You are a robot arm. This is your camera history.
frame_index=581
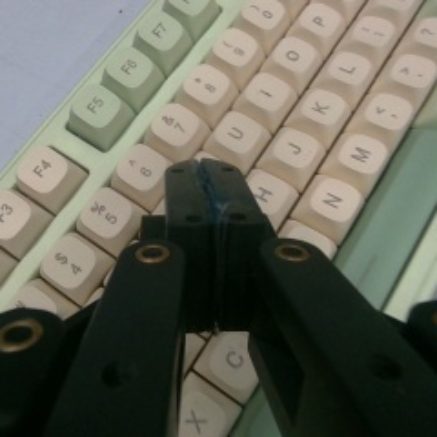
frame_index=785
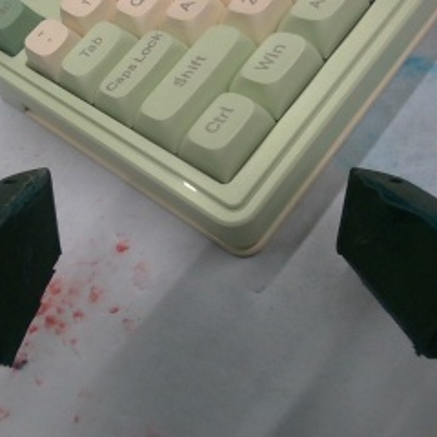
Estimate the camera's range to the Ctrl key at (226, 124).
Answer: about 104mm
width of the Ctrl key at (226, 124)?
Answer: about 21mm
